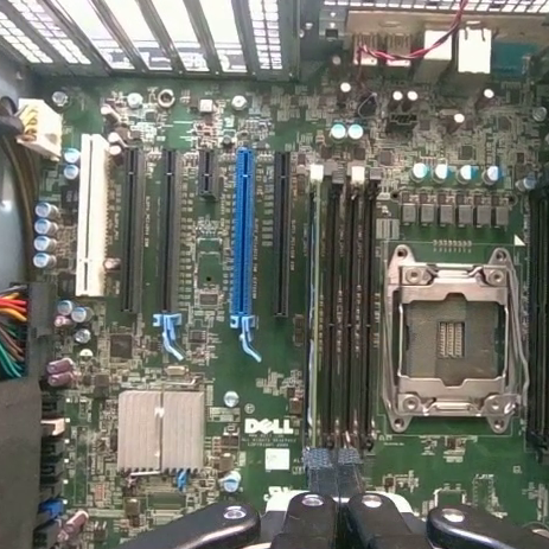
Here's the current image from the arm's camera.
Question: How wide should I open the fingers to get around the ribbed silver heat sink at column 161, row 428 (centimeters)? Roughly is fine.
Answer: 4 cm

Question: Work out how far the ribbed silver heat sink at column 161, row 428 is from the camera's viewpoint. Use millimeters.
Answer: 251 mm

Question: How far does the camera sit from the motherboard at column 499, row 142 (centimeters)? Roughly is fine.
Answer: 27 cm

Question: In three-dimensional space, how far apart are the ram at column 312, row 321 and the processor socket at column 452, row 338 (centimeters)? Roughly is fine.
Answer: 8 cm

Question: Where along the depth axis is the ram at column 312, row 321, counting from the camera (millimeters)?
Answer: 257 mm

